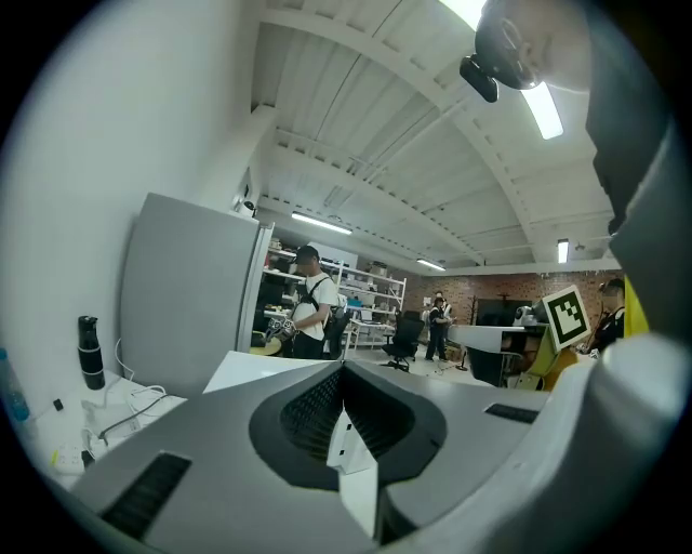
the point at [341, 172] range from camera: 81.5 inches
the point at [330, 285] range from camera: 55.2 inches
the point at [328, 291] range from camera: 53.9 inches
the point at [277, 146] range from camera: 66.7 inches
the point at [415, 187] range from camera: 83.0 inches
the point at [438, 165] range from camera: 62.2 inches
